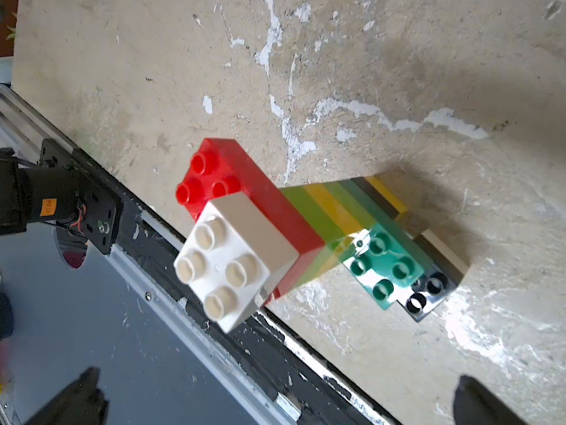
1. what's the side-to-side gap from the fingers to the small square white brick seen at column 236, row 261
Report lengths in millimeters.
12 mm left
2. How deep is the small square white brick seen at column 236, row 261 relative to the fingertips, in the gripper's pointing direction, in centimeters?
3.3 cm
